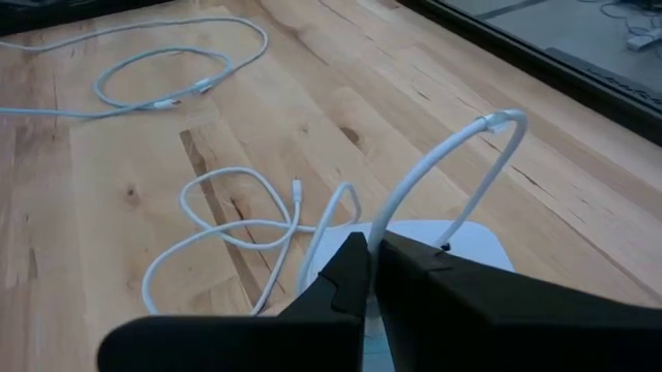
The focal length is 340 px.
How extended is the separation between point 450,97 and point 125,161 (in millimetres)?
252

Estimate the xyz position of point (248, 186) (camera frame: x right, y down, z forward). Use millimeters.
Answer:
(-54, -1, 221)

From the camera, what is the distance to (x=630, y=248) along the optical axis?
20.1 cm

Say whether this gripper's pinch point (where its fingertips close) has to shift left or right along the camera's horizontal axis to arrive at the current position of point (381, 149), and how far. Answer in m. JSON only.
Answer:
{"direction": "right", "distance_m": 0.025}

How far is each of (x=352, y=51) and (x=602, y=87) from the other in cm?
21.7

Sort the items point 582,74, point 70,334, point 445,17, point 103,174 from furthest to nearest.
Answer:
point 445,17, point 582,74, point 103,174, point 70,334

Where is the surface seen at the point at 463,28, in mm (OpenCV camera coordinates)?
(138, -166, 347)

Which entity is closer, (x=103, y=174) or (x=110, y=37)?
(x=103, y=174)

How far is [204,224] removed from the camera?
0.204m

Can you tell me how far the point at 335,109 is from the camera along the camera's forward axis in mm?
266

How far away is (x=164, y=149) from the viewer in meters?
0.238

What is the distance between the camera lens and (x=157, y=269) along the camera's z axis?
0.610 feet

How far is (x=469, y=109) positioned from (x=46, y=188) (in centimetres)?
30.8

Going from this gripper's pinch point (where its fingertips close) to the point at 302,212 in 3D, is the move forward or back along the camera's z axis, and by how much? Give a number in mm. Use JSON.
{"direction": "forward", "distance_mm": 101}

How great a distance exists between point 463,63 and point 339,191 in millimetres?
188

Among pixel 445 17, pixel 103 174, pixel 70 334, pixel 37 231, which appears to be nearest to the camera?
pixel 70 334

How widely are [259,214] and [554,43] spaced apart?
1.099 feet

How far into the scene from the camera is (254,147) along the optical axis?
0.790ft

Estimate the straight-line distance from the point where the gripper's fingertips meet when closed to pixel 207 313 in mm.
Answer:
109

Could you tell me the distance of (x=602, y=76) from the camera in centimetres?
29.1

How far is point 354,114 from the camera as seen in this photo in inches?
10.36

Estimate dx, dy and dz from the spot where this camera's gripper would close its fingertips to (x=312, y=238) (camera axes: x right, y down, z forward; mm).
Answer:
(-21, 11, 87)

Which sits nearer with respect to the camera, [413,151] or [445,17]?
[413,151]

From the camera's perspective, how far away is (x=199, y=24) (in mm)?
332

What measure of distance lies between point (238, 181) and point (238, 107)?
0.073m

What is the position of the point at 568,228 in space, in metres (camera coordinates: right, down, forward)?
(0.148, 0.026, 0.208)

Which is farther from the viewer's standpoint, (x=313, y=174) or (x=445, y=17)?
(x=445, y=17)
